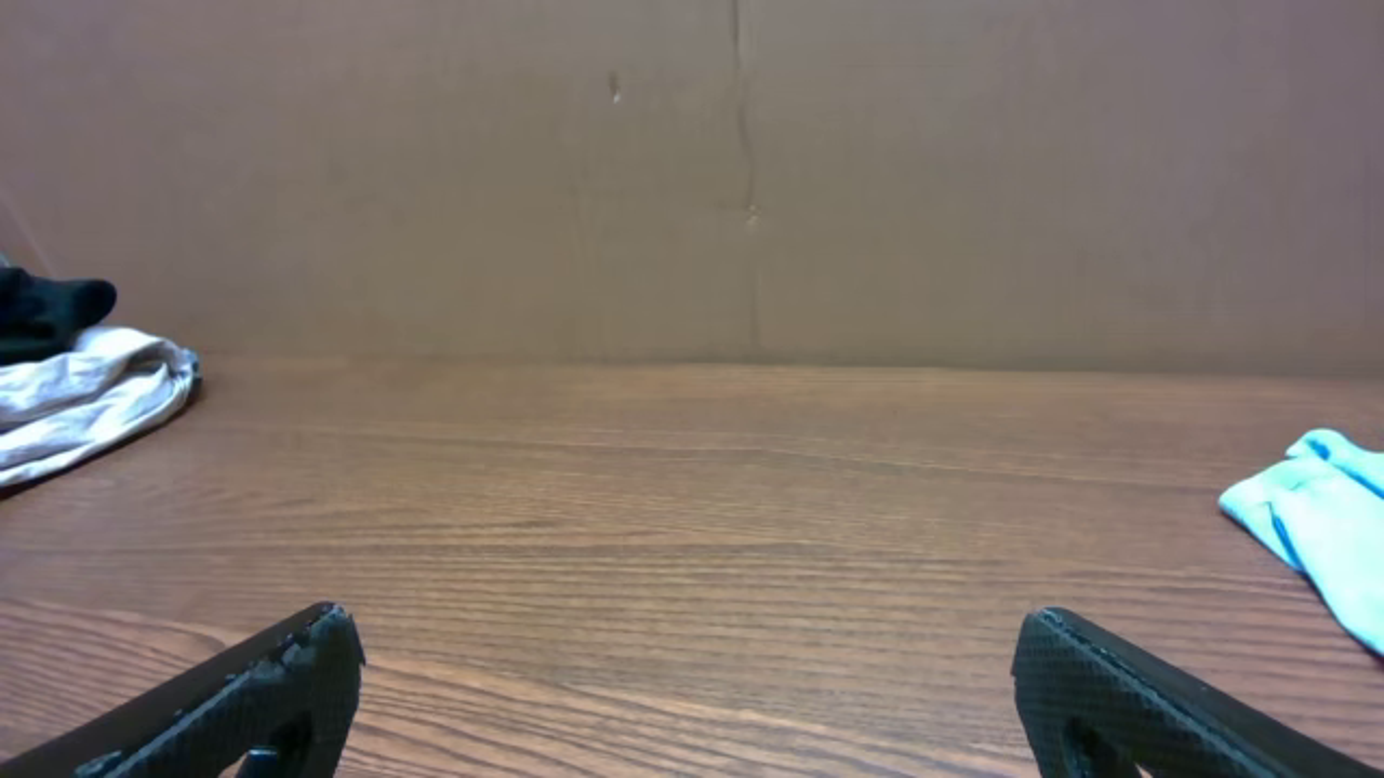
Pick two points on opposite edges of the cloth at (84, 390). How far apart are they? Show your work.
Physical size ≈ 8.6 cm
Opposite edges: (67, 352), (109, 445)
Size in the image = sqrt((109 - 67)^2 + (445 - 352)^2) = 102 px
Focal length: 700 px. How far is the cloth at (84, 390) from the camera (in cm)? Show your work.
Distance = focal length * physical size / size in the image = 700 * 8.6 / 102 = 59.0 cm
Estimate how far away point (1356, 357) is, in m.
0.537
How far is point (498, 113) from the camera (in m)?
0.590
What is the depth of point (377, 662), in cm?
34.9
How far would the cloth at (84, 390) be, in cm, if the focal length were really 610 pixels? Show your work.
Distance = focal length * physical size / size in the image = 610 * 8.6 / 102 = 51.4 cm
